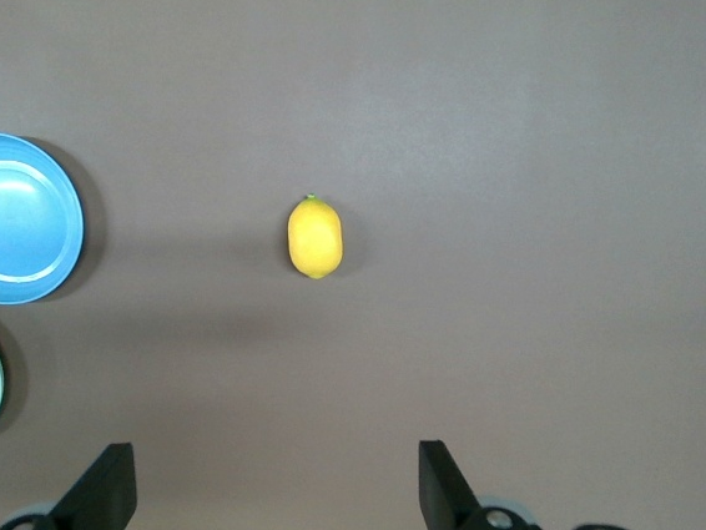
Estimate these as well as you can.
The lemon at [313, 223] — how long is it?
91 mm
